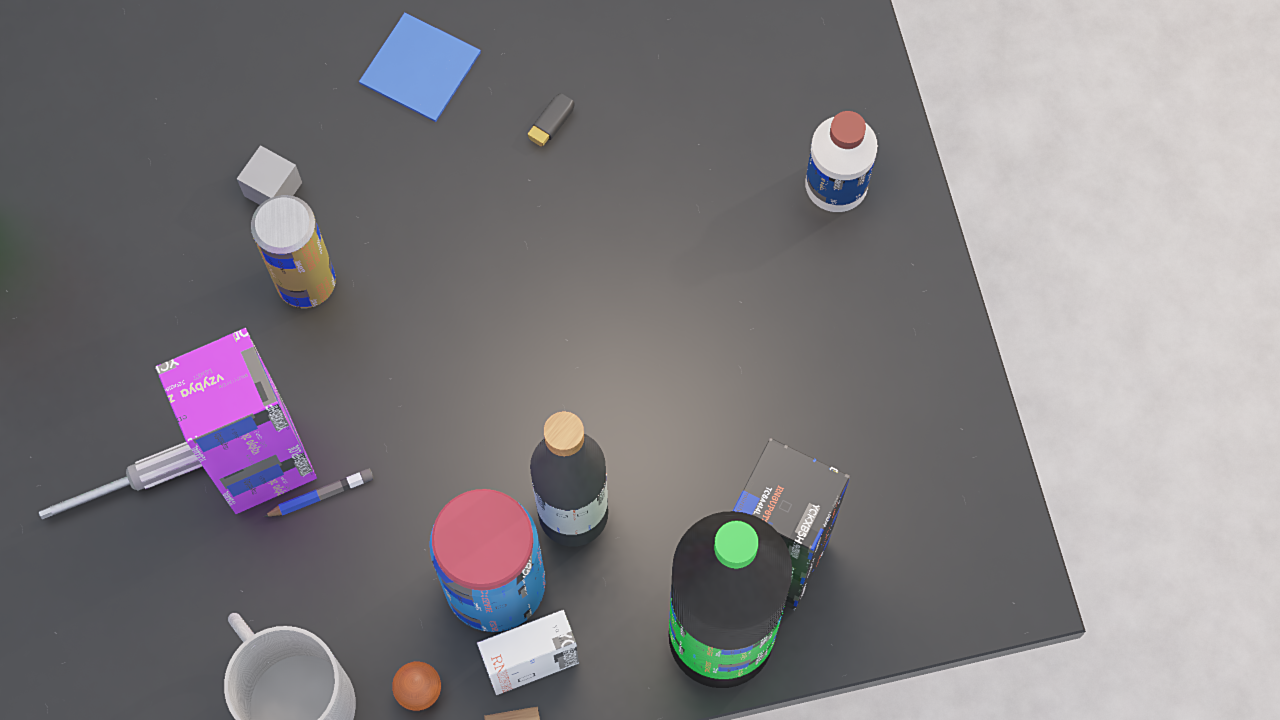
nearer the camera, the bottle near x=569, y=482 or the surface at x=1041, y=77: The bottle near x=569, y=482
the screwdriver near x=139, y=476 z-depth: 1.78m
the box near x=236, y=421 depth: 1.61m
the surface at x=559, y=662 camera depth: 1.72m
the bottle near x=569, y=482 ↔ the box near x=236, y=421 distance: 0.26m
